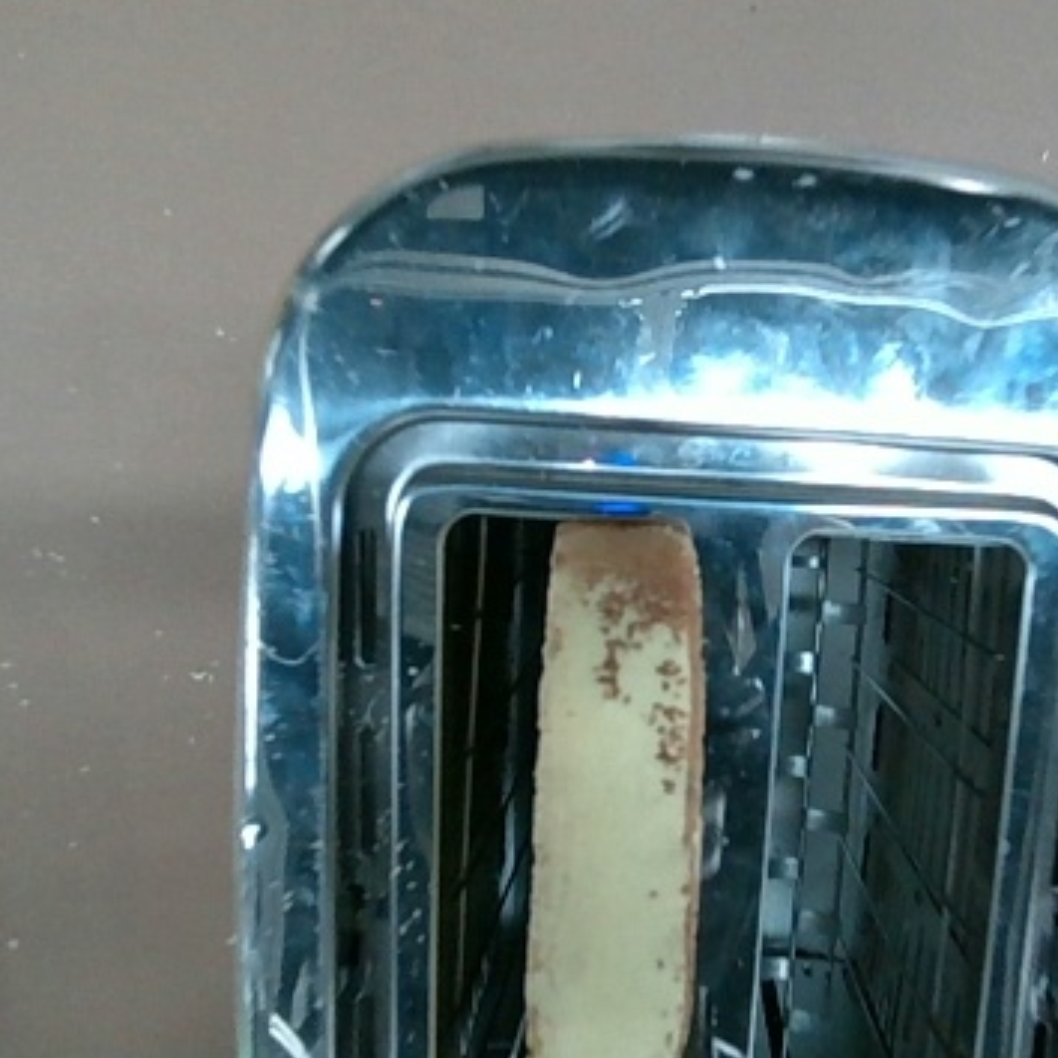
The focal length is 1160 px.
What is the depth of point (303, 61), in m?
0.33
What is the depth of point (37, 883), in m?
0.36
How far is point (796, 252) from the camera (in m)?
0.16
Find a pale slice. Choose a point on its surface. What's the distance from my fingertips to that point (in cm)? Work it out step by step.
Where the fingertips would meet: pixel (618, 1053), depth: about 16.4 cm
Pale slice: pixel (620, 808), depth: about 13.6 cm
Ahead = object depth - fingertip depth = 13.6 - 16.4 = -2.8 cm
Right of the fingertips: about 0.2 cm
Down from the fingertips: about -3.9 cm
Total distance = sqrt(ahead^2 + right^2 + down^2) = sqrt((-2.8)^2 + 0.2^2 + (-3.9)^2) = 4.8 cm
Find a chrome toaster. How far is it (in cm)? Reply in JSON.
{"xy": [715, 240], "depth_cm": 16.3}
